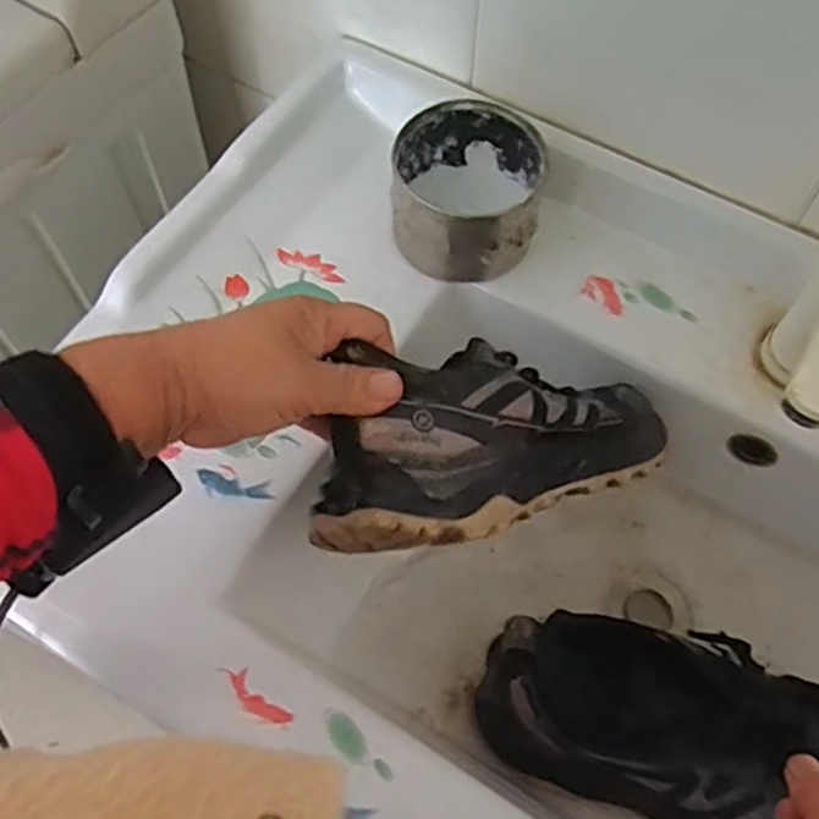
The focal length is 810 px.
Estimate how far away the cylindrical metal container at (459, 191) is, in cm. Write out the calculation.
Edge pixels: (468, 99), (468, 283)
Physical size ≈ 12.7 cm
Size in pixels = 283 - 99 = 184 px
Distance = focal length × physical size / size in pixels = 810 × 12.7 / 184 = 55.9 cm
